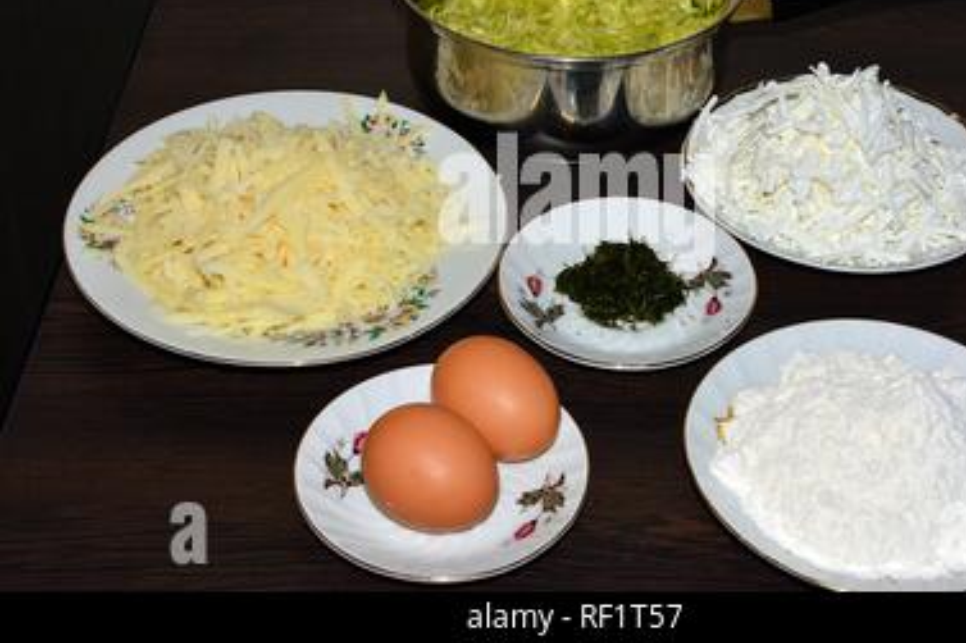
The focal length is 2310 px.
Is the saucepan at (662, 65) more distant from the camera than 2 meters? No.
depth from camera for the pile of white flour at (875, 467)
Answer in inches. 37 inches.
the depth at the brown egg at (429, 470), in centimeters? 92 centimeters.
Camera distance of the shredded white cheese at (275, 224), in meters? 1.03 meters.
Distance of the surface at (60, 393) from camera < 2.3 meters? Yes.
